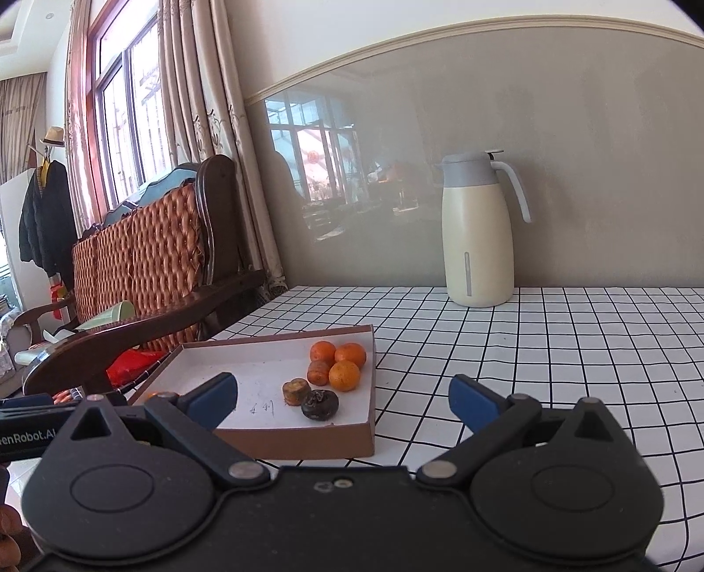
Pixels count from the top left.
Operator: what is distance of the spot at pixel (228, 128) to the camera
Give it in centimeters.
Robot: 80.0
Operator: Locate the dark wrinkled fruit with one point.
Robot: (320, 404)
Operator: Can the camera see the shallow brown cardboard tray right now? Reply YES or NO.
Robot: YES
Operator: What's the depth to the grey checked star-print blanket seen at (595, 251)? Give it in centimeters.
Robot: no grey checked star-print blanket in this image
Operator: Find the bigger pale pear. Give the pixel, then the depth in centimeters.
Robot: not found
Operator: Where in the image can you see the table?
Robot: (550, 352)
